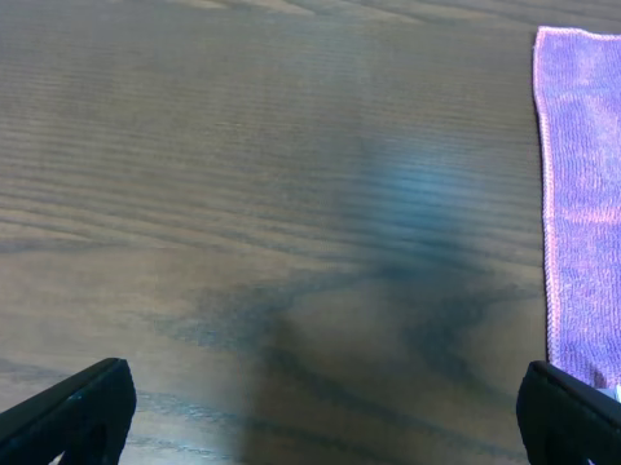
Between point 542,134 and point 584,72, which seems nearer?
point 542,134

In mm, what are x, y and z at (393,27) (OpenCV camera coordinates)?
(57, -139, 282)

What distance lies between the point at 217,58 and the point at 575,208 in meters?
0.230

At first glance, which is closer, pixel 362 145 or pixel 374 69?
pixel 362 145

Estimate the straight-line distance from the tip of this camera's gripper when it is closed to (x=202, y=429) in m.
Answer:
0.109

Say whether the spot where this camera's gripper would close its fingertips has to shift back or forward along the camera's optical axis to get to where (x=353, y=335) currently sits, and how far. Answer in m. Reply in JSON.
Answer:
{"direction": "forward", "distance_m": 0.100}

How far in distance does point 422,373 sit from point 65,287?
0.572ft

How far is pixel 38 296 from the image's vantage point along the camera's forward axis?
0.204 meters

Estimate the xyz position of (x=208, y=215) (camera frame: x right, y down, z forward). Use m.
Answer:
(-0.053, -0.009, 0.223)

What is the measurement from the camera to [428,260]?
211 millimetres

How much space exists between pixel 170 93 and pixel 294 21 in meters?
0.099

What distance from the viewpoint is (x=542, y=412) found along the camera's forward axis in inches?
3.30

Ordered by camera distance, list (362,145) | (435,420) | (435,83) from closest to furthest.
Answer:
(435,420), (362,145), (435,83)

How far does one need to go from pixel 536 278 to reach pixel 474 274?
3.1 cm

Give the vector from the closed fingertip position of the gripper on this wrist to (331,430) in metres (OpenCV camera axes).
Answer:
(0.007, 0.051, 0.083)

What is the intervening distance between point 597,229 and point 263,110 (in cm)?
19.7

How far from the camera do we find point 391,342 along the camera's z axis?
0.635ft

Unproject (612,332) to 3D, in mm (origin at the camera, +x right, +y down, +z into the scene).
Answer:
(144, 48, 194)

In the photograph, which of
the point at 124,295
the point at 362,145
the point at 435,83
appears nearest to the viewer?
the point at 124,295

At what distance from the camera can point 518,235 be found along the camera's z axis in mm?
217

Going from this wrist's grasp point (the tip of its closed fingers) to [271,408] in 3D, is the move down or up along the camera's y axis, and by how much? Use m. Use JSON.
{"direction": "down", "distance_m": 0.043}

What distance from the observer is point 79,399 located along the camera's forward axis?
77 millimetres

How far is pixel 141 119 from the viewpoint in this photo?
0.818ft

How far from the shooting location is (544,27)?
0.281 m

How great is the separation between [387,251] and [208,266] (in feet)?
0.295

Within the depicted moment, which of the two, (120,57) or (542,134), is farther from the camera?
(120,57)

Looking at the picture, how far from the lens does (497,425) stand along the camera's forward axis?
0.178 meters
